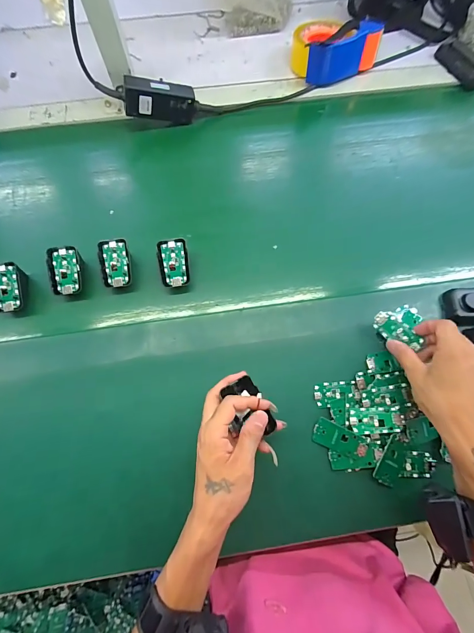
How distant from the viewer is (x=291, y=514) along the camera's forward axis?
0.380 metres

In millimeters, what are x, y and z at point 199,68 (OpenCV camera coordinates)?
(-75, -491, 603)

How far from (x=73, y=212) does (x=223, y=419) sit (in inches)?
22.93

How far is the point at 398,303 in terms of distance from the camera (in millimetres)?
441

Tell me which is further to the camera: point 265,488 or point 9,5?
point 9,5

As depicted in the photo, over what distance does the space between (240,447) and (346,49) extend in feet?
2.270

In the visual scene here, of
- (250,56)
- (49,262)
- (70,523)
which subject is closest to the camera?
(70,523)

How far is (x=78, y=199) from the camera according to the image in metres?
0.647

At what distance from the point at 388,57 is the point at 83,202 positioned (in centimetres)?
70.3

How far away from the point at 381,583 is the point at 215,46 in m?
0.954

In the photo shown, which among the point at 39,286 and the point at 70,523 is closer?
the point at 70,523

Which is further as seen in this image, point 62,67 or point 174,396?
point 62,67

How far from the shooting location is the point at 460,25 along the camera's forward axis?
0.626 metres

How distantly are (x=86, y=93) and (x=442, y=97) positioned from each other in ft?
2.368

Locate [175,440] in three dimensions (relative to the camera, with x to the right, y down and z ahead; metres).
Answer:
(-0.081, 0.162, 0.399)

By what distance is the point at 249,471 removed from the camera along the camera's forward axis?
0.977ft

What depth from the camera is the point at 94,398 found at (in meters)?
0.415

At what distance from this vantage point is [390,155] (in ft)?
1.779

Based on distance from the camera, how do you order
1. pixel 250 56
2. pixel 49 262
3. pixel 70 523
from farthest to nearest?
1. pixel 250 56
2. pixel 49 262
3. pixel 70 523

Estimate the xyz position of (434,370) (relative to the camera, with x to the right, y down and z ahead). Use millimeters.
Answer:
(217, 59, 334)

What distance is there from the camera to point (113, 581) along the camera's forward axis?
64.1 centimetres

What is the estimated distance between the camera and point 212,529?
0.906 ft

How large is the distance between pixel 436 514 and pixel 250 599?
0.702ft
